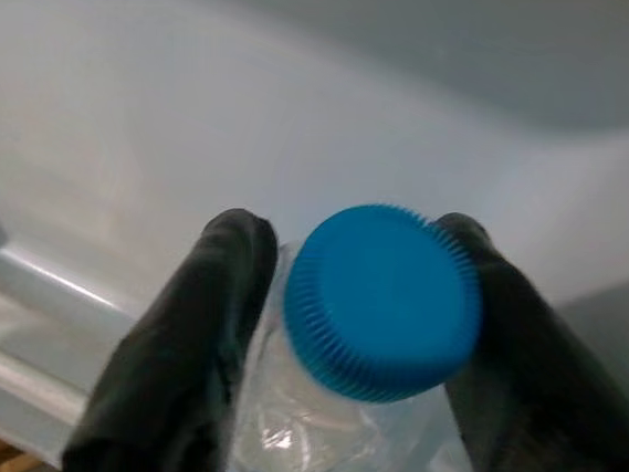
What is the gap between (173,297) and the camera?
69 millimetres

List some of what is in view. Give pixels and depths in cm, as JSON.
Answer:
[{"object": "blue cap", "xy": [383, 301], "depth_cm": 6.7}]

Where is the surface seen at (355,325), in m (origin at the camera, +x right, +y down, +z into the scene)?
(0.006, 0.013, 0.066)

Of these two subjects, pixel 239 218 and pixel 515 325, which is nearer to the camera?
pixel 515 325

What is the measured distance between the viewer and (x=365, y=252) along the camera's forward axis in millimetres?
69

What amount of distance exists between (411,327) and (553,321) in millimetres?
23

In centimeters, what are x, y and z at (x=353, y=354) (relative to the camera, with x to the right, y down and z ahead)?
(0.6, 1.7, 6.5)

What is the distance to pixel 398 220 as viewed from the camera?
71mm

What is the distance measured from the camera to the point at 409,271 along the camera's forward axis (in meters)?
0.069

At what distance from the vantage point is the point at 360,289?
0.221 feet

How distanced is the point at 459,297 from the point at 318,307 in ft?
0.070

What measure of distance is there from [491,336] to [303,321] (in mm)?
29

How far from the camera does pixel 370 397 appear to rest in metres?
0.068

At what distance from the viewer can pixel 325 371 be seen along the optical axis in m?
0.067

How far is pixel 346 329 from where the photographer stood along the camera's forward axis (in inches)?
2.57
